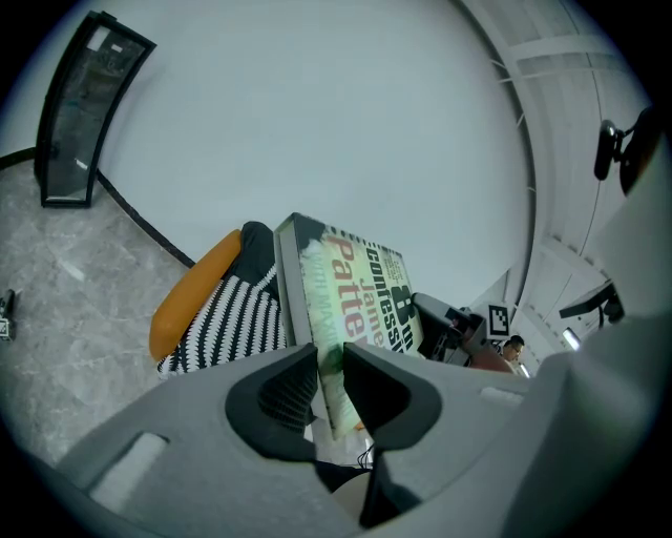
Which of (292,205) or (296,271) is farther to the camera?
(292,205)

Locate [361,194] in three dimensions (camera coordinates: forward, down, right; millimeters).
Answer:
(814, -397, 139)

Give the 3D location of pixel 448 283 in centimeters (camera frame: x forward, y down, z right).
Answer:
(133.2, 15.0, 108.1)

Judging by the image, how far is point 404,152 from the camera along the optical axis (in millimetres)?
709

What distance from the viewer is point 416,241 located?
1020 millimetres

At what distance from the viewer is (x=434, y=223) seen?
0.966 meters

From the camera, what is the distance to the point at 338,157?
0.695 metres

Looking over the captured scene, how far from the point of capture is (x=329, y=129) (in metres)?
0.616

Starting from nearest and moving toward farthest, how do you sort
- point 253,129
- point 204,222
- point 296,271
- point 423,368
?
point 423,368
point 296,271
point 253,129
point 204,222

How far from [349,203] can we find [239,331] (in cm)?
82.8

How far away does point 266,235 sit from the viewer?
0.805 m

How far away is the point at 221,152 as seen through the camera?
570 millimetres

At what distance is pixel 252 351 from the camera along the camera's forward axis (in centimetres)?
57.9

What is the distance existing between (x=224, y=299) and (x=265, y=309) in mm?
228

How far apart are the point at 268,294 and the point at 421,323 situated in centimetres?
87.1

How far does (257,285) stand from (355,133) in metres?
0.981

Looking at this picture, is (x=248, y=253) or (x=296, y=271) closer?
(x=296, y=271)

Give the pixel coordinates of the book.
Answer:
(347, 305)
